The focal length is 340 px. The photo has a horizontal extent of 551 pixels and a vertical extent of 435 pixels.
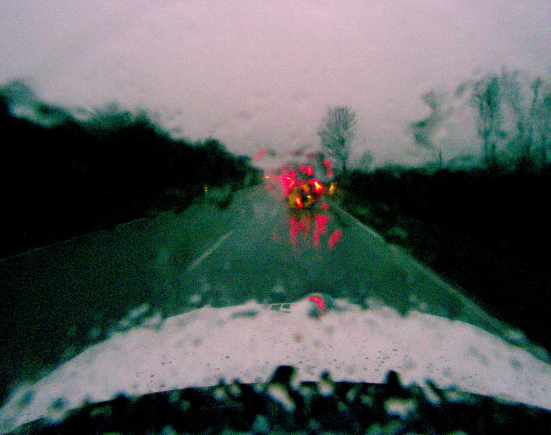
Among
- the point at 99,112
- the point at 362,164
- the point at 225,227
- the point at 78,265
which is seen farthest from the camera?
the point at 362,164

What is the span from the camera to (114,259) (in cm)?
674

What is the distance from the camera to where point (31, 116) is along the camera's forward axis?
52.2 ft

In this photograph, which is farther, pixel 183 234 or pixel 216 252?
pixel 183 234

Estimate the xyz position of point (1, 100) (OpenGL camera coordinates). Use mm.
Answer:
(-11896, 5055, -15163)

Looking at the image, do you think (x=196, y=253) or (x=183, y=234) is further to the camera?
(x=183, y=234)

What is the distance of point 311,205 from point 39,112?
527 inches

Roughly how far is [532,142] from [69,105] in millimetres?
58644

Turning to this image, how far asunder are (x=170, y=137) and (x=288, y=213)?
635 inches

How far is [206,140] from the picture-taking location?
177 ft

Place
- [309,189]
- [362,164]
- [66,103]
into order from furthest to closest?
[362,164] → [66,103] → [309,189]

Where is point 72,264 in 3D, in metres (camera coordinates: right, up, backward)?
(-3.57, -0.79, -6.48)

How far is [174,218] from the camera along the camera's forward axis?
42.6 feet

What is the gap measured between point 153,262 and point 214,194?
19.6 metres

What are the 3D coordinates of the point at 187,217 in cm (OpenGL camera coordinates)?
(-322, 5, -1314)

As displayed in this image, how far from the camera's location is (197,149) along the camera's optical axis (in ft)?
131

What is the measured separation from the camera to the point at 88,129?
58.4 feet

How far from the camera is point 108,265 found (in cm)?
641

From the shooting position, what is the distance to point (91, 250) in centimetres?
779

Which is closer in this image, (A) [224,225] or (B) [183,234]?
(B) [183,234]

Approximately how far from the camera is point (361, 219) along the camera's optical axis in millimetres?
11838

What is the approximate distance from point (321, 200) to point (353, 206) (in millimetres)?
1541

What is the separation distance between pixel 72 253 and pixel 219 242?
9.78ft
